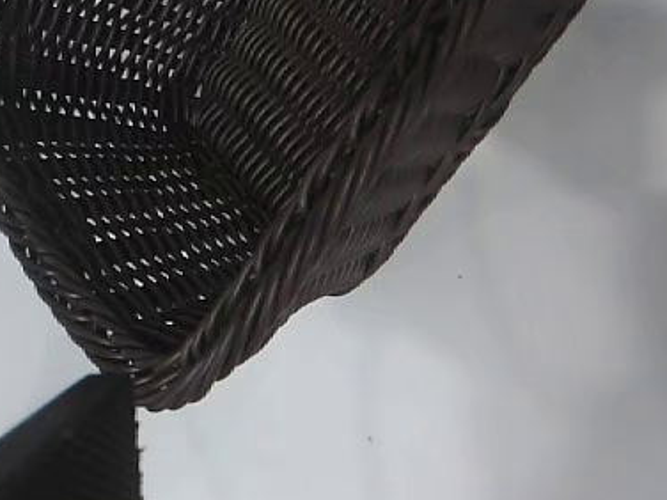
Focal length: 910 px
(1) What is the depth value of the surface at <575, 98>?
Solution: 283 millimetres.
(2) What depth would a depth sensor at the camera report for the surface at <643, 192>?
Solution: 266 millimetres.
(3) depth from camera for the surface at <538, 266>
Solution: 283 millimetres.
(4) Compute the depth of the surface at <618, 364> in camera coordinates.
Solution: 264 millimetres.
